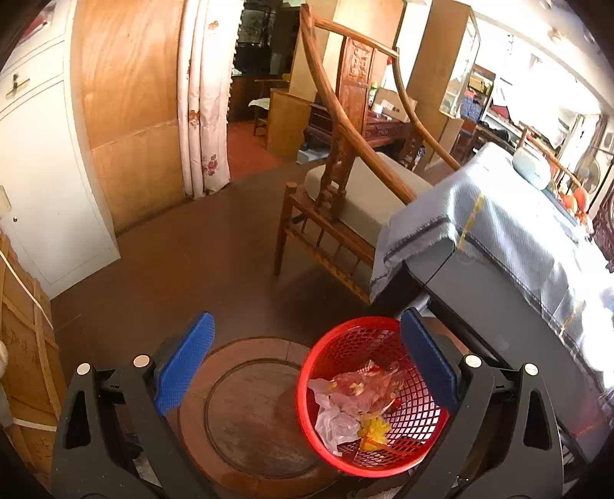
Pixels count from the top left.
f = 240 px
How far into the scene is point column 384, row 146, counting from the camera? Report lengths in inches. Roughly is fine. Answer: 83
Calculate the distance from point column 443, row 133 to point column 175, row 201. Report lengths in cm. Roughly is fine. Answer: 249
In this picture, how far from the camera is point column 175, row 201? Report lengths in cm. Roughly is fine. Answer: 133
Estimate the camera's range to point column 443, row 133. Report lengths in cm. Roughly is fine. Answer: 196
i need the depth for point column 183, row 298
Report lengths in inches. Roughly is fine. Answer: 33
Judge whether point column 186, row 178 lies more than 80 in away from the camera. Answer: nope
